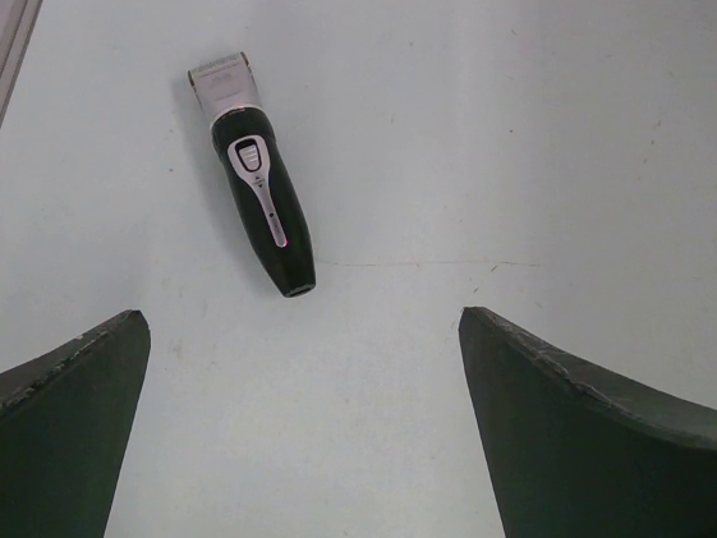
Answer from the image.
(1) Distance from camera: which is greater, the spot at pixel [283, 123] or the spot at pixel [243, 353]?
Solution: The spot at pixel [283, 123].
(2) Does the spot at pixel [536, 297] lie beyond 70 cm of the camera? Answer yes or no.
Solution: No.
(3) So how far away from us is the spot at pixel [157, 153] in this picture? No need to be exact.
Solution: 38 cm.
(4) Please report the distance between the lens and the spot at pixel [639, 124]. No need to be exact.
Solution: 39 cm.
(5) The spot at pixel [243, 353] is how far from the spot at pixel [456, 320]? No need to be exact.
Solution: 13 cm.
